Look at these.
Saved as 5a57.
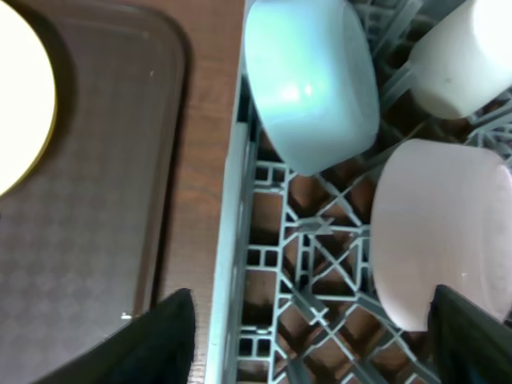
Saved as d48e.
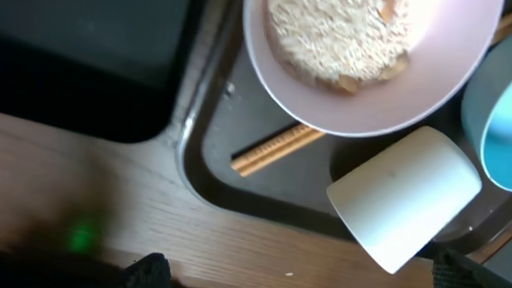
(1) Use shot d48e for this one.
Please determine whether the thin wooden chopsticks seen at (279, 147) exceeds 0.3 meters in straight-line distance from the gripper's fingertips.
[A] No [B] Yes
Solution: A
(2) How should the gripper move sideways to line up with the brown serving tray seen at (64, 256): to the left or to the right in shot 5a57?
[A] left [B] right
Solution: A
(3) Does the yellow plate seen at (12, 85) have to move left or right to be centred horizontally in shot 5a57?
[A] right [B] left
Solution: A
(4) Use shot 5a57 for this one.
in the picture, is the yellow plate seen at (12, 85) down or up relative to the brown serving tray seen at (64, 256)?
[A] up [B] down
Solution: A
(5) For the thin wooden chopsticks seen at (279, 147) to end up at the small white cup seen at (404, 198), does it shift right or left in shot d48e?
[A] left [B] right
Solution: B
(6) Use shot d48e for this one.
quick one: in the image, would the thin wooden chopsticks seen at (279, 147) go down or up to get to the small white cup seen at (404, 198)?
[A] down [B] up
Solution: A
